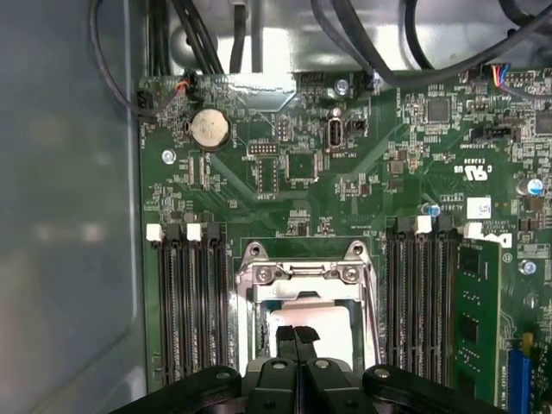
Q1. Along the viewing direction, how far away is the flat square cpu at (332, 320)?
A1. 7.0 in

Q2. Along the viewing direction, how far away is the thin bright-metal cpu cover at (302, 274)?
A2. 7.2 in

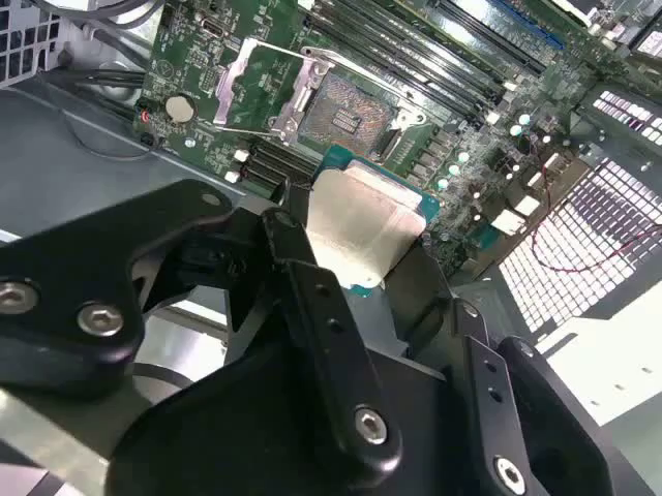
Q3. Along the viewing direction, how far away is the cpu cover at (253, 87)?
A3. 11.7 in

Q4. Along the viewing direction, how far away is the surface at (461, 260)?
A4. 14.2 in

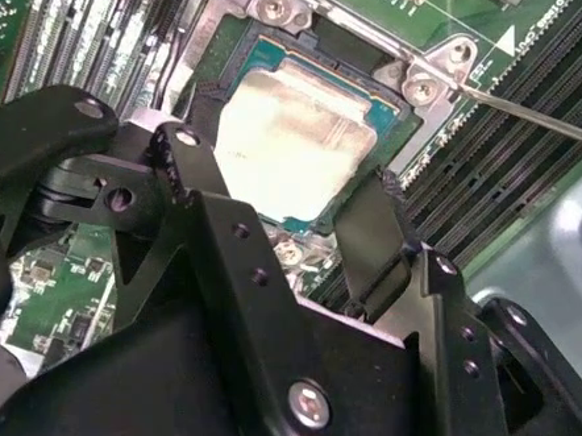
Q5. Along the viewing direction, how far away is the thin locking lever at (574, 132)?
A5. 4.3 in

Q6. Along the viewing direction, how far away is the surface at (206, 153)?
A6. 4.3 in

